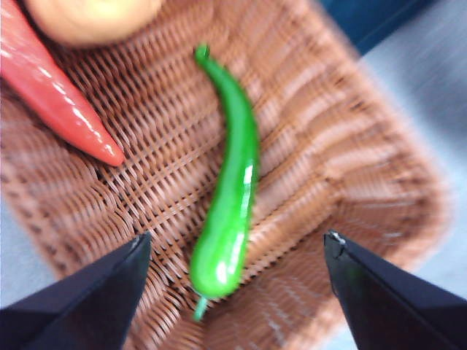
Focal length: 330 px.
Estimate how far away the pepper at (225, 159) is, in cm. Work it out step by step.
True size ≈ 15.0 cm
Opposite edges: (222, 297), (228, 70)
Size in pixels = √((228 − 222)² + (297 − 70)²) = 227 px
Distance from the camera = focal length × true size ÷ size in pixels = 330 × 15.0 ÷ 227 = 21.8 cm
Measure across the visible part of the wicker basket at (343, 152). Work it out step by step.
True size ≈ 19.7 cm
Opposite edges: (59, 277), (357, 66)
Size in pixels = √((357 − 59)² + (277 − 66)²) = 365 px
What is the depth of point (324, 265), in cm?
20.0
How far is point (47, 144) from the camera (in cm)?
20.0
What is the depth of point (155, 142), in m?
0.232
